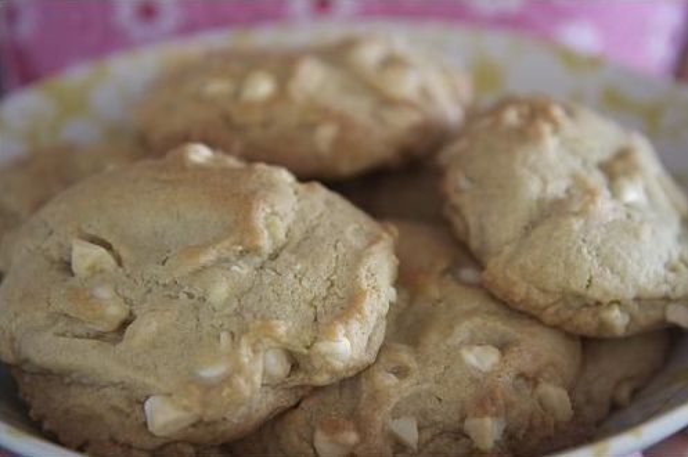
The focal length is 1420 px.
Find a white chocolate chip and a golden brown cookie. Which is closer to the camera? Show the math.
White chocolate chip: at (166, 416), depth ≈ 26.7 cm
Golden brown cookie: at (309, 104), depth ≈ 33.6 cm
Compare the depths: 26.7 < 33.6
Answer: white chocolate chip
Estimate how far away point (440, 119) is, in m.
0.34
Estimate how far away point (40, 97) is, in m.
0.39
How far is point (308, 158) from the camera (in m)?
0.33
